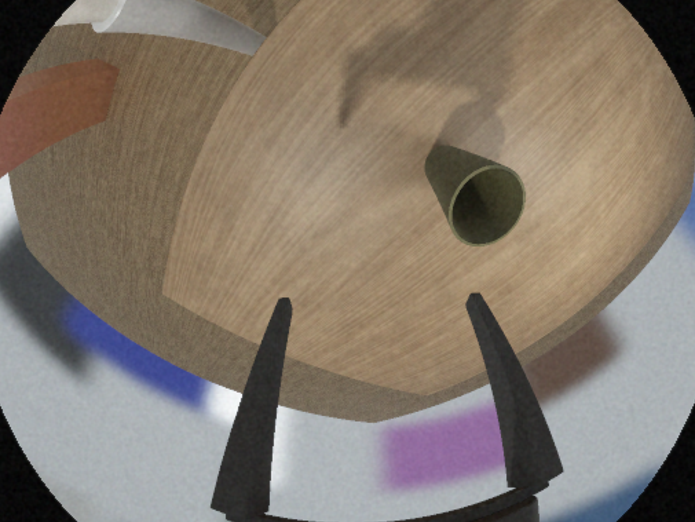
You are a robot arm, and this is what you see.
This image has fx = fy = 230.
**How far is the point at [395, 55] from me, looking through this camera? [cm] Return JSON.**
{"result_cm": 17.3}

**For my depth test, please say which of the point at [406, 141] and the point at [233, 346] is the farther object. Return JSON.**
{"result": "point at [233, 346]"}

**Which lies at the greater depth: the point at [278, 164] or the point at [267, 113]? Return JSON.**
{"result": "point at [278, 164]"}

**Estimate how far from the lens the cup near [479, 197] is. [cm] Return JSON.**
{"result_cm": 22.4}

